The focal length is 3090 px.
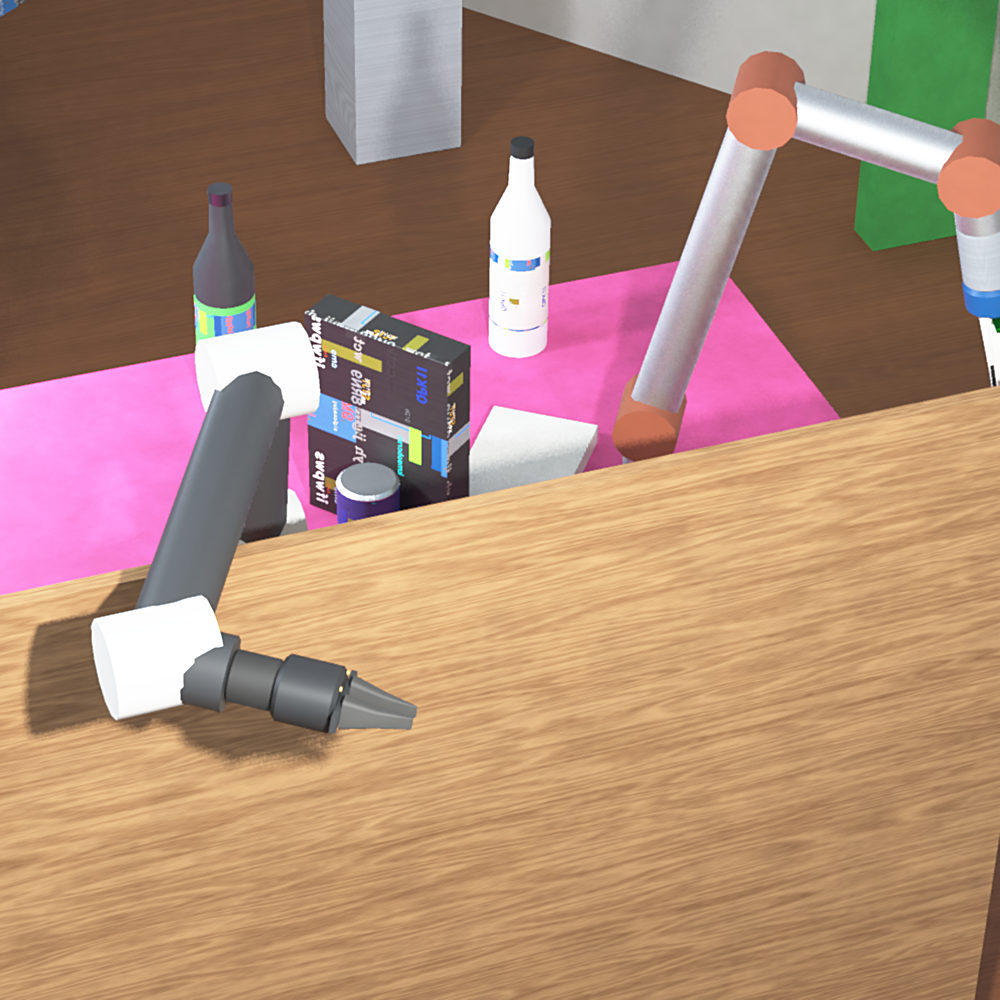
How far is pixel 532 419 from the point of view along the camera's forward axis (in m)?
3.876

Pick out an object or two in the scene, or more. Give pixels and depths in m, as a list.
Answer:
- box (387, 404): 3.606 m

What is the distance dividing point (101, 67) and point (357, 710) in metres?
3.747

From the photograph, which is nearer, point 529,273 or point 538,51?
point 529,273

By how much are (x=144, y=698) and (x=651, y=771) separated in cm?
78.4

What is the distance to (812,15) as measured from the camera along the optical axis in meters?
6.142

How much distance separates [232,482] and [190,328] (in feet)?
8.539

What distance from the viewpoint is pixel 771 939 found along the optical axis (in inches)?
146.45

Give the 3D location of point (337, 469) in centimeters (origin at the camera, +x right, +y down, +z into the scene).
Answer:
(-19.5, -3.7, 371.1)

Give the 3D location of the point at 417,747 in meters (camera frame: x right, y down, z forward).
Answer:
(-0.089, 0.267, 3.326)

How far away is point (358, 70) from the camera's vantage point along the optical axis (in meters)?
5.975

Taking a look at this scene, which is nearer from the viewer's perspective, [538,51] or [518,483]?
[518,483]

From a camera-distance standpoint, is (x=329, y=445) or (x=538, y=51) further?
(x=538, y=51)

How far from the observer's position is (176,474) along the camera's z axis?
381.6 cm

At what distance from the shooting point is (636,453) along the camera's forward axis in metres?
3.626

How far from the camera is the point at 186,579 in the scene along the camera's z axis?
9.700 feet

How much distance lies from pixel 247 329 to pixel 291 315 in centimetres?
180.1

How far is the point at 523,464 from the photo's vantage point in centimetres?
380.0
